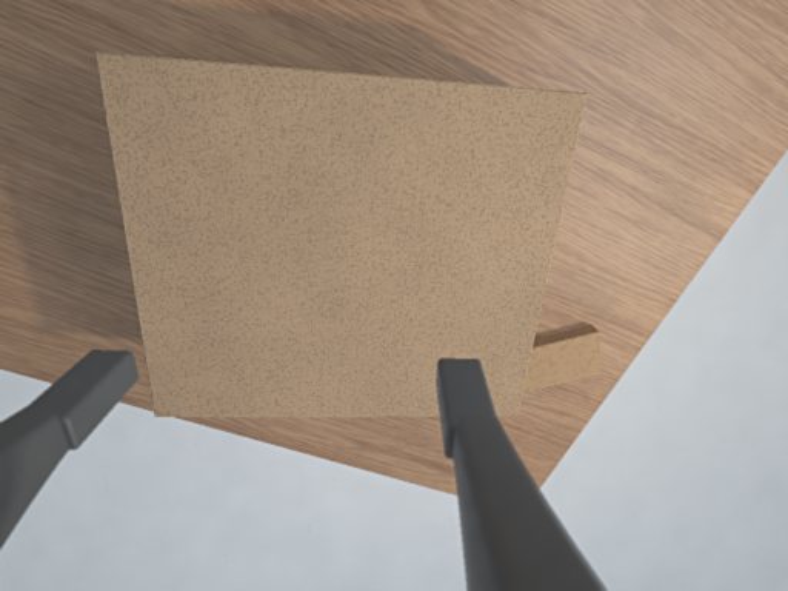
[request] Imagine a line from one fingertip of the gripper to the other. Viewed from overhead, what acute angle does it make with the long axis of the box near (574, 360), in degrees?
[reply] About 14°.
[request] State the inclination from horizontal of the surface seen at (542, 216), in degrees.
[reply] About 0°.
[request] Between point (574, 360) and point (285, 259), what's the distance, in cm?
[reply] About 23.6 cm.
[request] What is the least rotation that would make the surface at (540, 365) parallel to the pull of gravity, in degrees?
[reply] About 90°.
